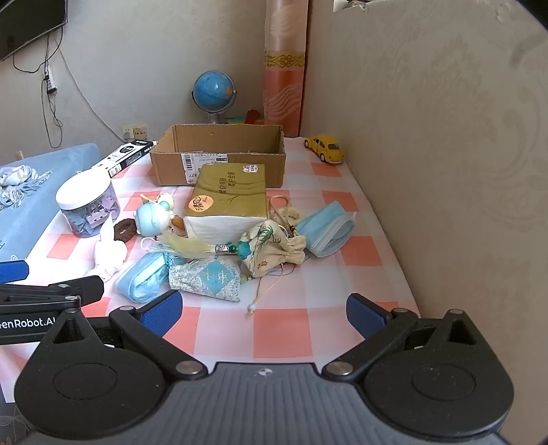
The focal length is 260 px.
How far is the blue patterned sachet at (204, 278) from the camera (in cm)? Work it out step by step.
Actual span: about 8.5 cm
Edge pixels: (168, 278), (246, 278)
Span in pixels = 246 - 168 = 78 px
Distance from the camera = focal length * actual span / span in pixels = 260 * 8.5 / 78 = 28.3 cm
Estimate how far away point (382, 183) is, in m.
0.371
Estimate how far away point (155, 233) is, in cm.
31.8
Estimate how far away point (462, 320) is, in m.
0.068
